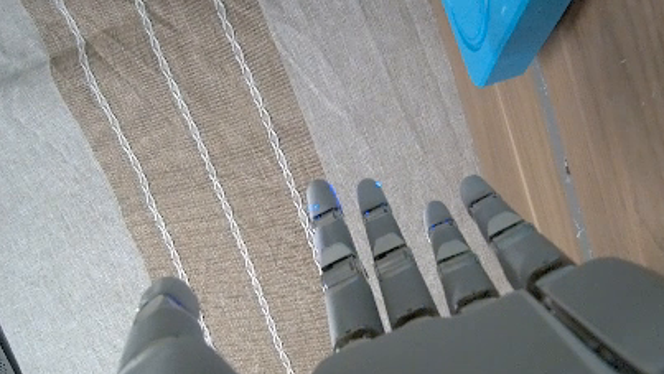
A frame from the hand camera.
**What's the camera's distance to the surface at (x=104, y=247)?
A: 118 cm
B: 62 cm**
B

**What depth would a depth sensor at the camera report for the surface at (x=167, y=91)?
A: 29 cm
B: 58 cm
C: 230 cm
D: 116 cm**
B

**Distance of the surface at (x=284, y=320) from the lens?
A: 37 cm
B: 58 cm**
B

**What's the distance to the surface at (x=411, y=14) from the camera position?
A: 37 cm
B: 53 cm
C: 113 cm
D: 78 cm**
B

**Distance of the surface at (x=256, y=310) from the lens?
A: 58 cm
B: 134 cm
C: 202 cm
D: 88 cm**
A

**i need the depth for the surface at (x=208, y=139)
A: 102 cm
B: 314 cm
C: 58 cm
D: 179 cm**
C

